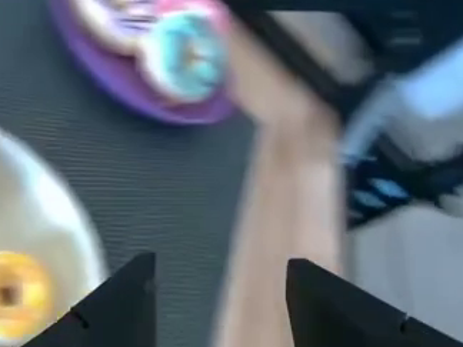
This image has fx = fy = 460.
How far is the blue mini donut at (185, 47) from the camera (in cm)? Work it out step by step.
True span ≈ 9.1 cm
Edge pixels: (184, 12), (184, 102)
Apparent span = 102 - 12 = 90 px
Depth = focal length * true span / apparent span = 460 * 9.1 / 90 = 46.5 cm
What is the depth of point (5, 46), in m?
0.384
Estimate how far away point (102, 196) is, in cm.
36.9
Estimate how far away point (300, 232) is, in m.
0.554
